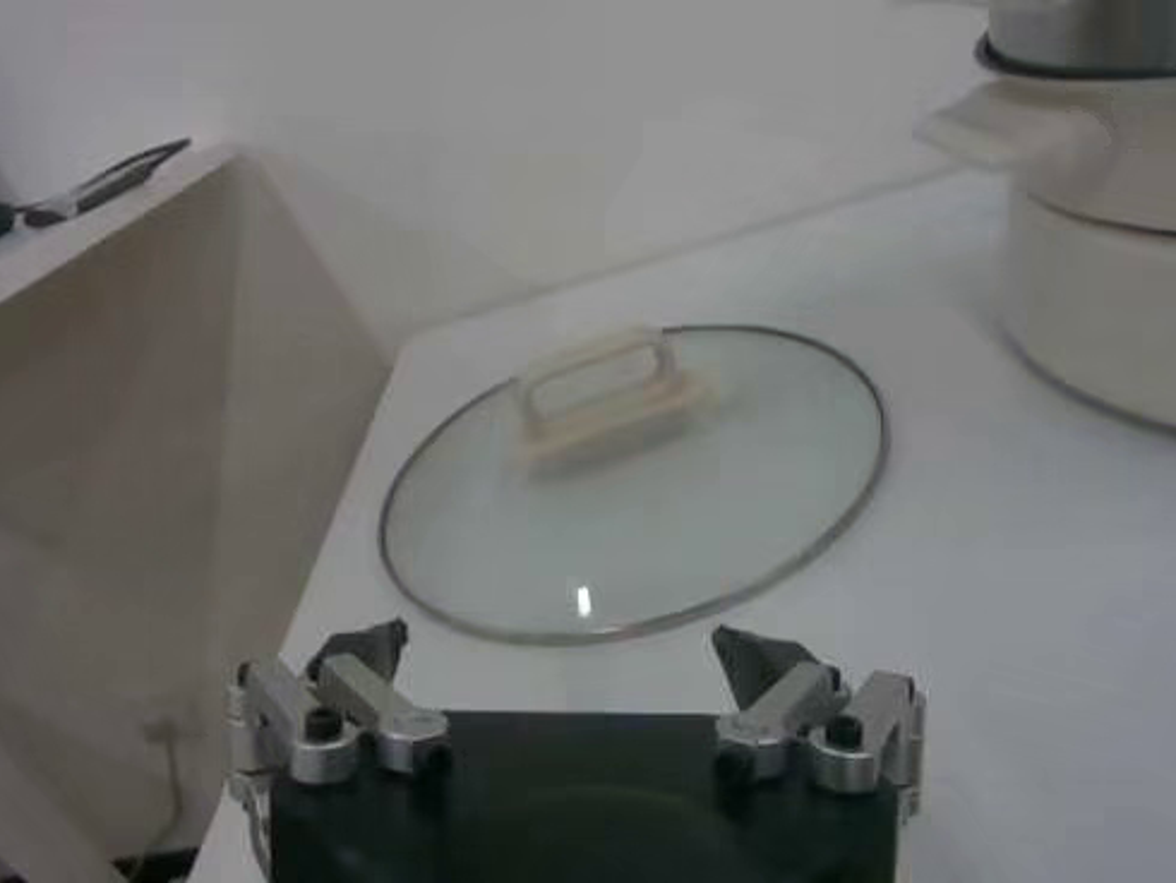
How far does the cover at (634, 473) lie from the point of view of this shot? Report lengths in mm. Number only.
424

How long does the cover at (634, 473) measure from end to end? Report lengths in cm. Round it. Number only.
27

